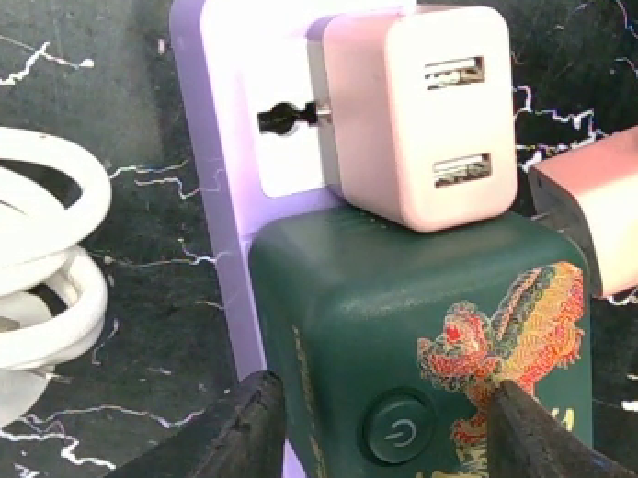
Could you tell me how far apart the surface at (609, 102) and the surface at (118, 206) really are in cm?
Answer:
Roughly 15.5 cm
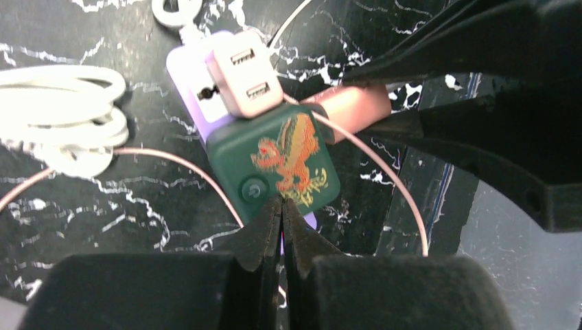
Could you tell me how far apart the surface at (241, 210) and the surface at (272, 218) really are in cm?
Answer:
Roughly 4.0 cm
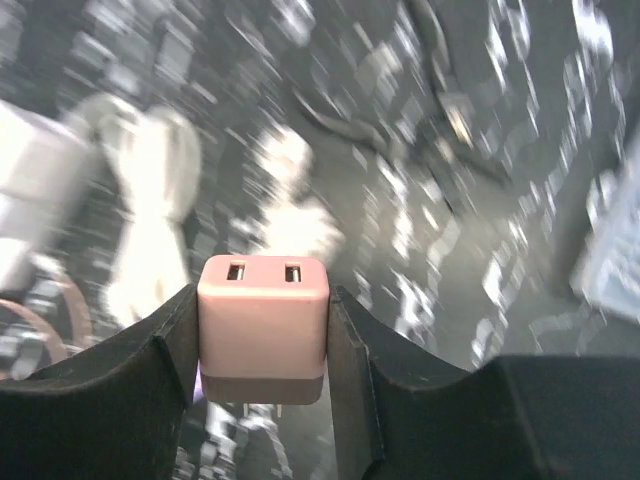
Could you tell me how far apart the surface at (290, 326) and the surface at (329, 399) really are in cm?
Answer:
Roughly 22.6 cm
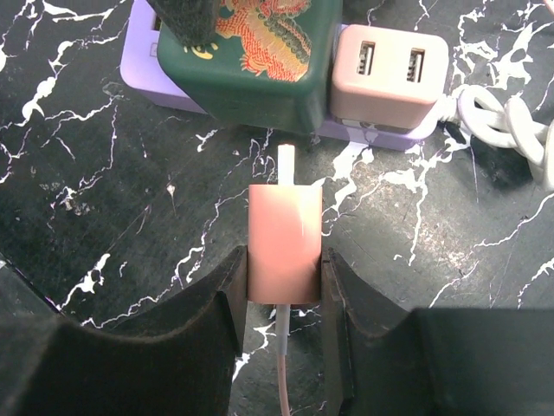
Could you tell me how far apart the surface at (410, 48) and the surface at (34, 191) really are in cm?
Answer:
Roughly 22.0 cm
